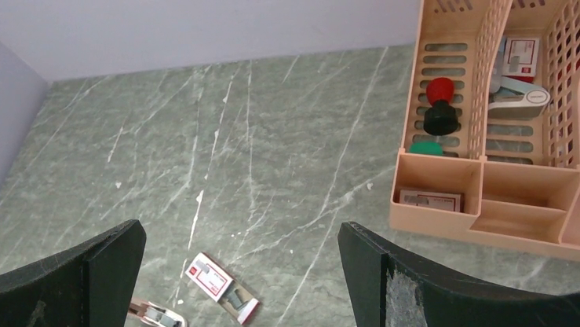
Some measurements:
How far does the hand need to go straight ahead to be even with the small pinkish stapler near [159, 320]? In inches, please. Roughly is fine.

The small pinkish stapler near [159, 320] is 3in ahead.

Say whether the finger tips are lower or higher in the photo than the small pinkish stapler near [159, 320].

In the photo, the finger tips appear higher than the small pinkish stapler near [159, 320].

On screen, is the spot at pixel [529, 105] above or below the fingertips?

In the photo, the spot at pixel [529, 105] is above the fingertips.

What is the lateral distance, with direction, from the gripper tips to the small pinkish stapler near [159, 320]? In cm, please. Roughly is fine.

Just about 13cm left.

